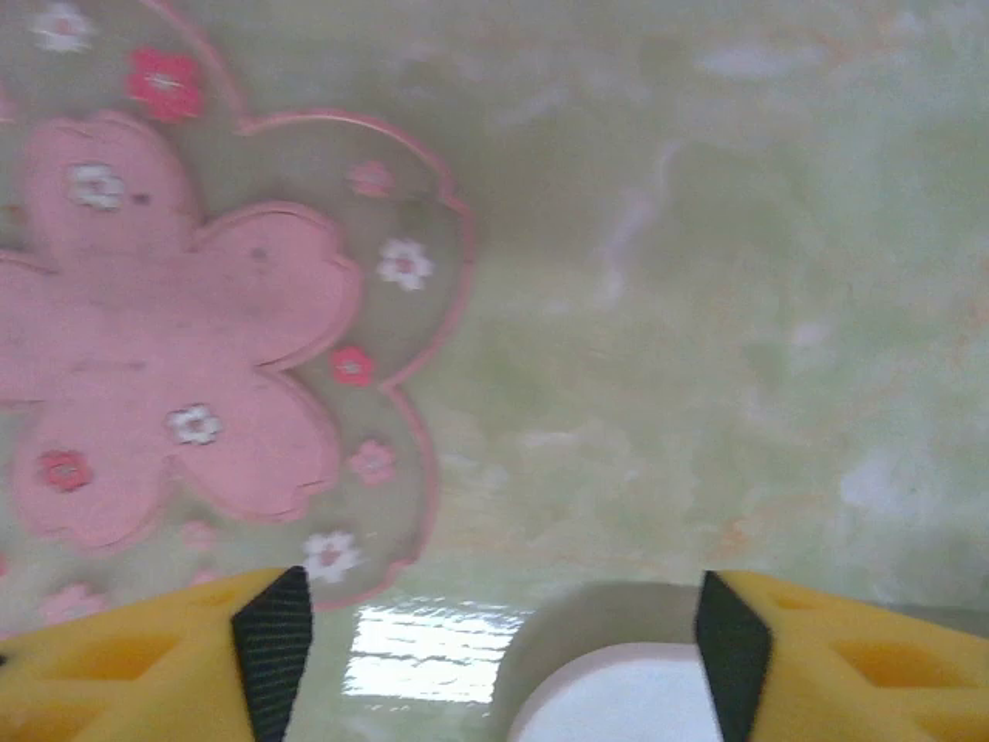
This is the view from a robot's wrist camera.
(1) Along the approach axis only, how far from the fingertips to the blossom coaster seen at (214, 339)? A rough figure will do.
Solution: Around 6 cm to go.
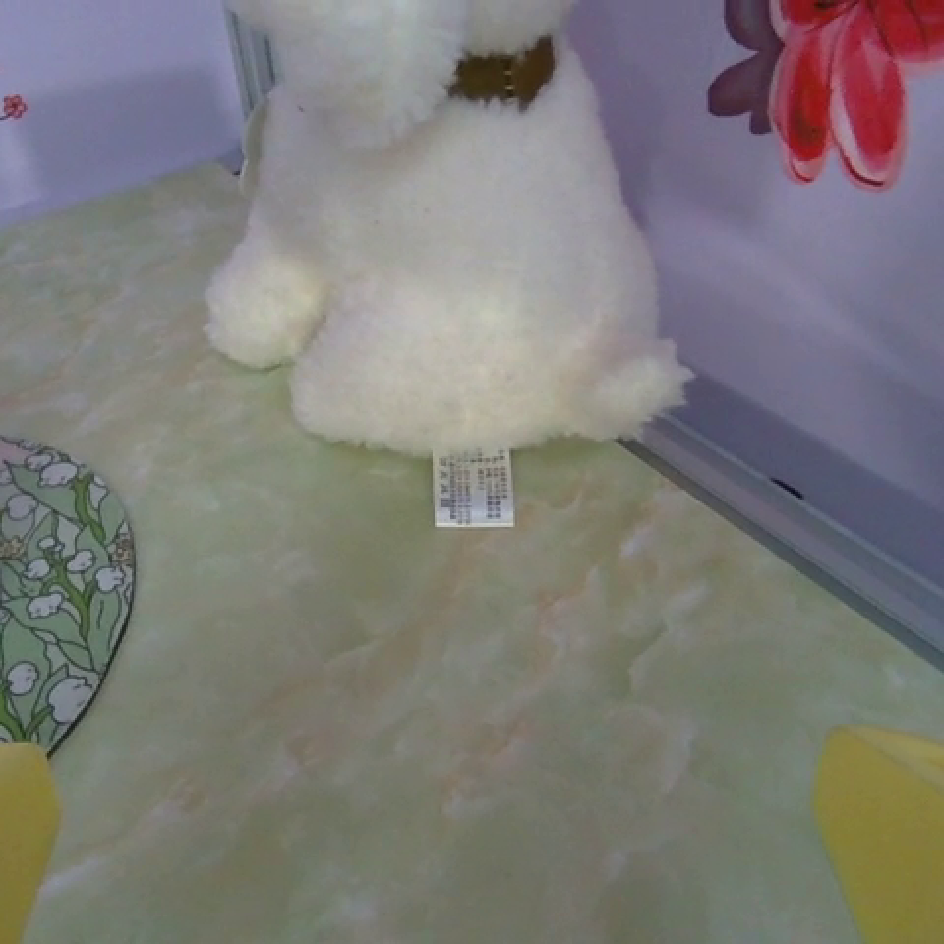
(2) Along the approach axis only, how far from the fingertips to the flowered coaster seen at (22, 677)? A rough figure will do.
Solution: Around 10 cm to go.
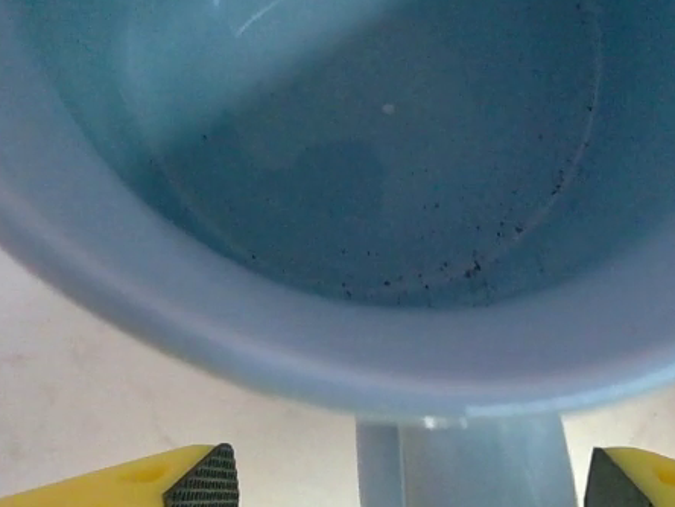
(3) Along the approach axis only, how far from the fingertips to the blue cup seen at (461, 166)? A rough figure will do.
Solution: Around 5 cm to go.
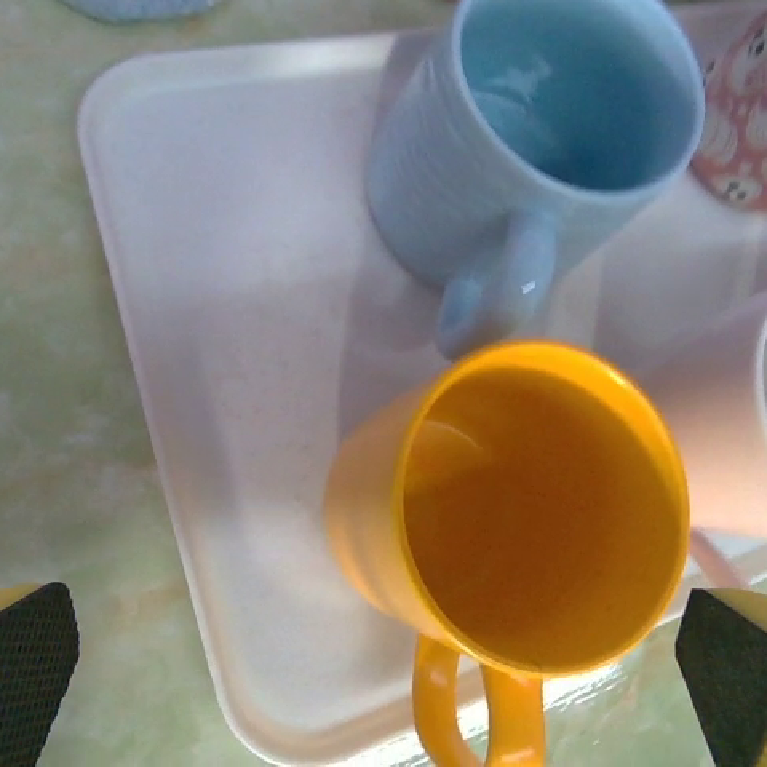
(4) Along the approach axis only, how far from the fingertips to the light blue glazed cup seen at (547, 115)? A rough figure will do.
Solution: Around 23 cm to go.
